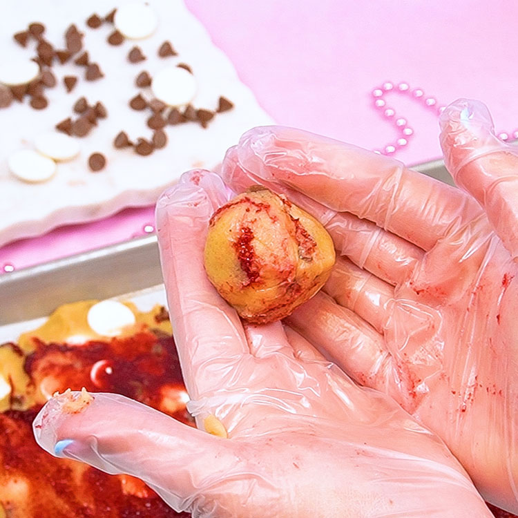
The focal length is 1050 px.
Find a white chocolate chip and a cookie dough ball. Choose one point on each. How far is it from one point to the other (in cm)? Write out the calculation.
White chocolate chip: pixel (110, 318), depth ≈ 40.9 cm
Cookie dough ball: pixel (266, 255), depth ≈ 31.9 cm
Gap in the image plane ≈ 6.5 cm
Depth gap = 40.9 - 31.9 = 9.0 cm
Straight-line distance = sqrt(gap in the image plane^2 + depth gap^2) = sqrt(6.5^2 + 9.0^2) = 11.1 cm
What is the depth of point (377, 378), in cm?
34.6
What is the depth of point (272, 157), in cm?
34.7
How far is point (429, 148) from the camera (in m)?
0.47
